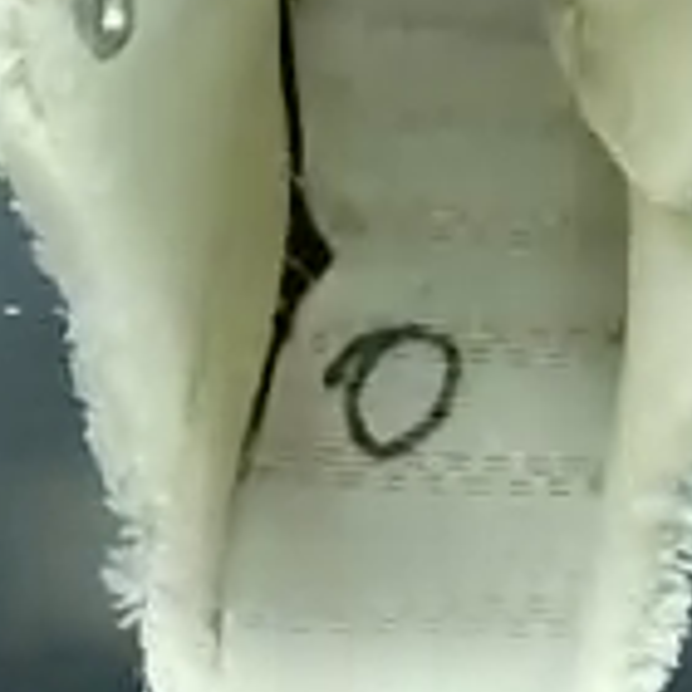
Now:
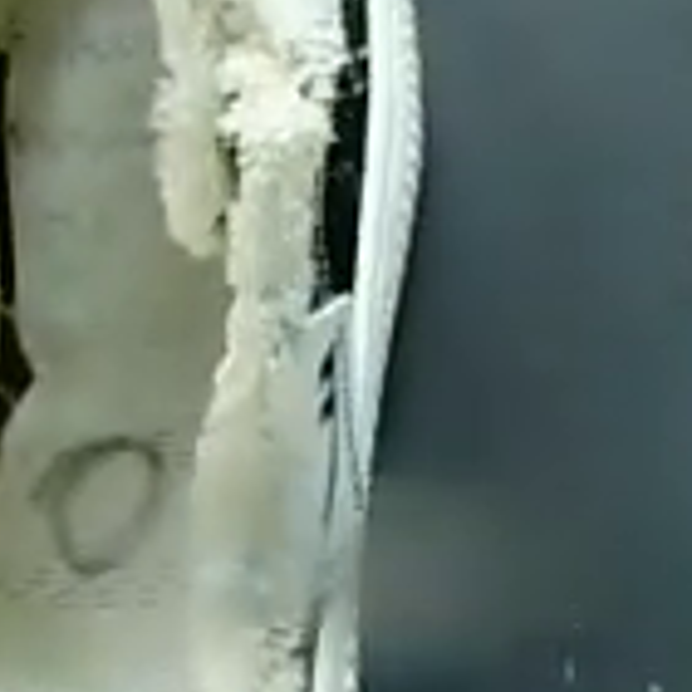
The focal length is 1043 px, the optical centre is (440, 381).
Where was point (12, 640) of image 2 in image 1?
[298, 516]
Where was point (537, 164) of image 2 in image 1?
out of view
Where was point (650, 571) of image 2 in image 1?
out of view
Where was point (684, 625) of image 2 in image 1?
out of view
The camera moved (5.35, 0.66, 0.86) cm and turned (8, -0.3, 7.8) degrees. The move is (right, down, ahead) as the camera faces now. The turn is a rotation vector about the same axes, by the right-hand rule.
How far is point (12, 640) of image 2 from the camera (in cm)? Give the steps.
In image 1: (298, 516)
Lens distortion: too large to triangulate
Depth by eye ≈ 16.2 cm
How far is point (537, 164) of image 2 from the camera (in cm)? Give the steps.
In image 1: out of view, so can't triangulate
Depth by eye ≈ 21.9 cm
